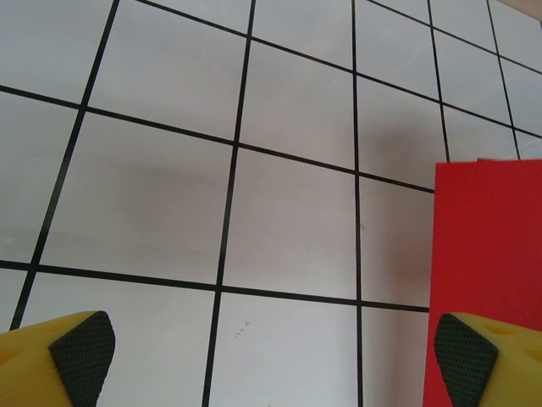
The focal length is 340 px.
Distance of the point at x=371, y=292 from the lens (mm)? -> I'd say 239 millimetres.
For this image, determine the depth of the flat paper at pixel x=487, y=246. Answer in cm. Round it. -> 18 centimetres or so.
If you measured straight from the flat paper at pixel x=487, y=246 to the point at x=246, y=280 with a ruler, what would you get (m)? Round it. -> Best guess: 0.14 metres.
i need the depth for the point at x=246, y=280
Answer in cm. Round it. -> Somewhere near 21 centimetres.
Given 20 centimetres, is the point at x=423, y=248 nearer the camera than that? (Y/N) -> N
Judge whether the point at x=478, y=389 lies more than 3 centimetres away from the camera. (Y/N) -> Y
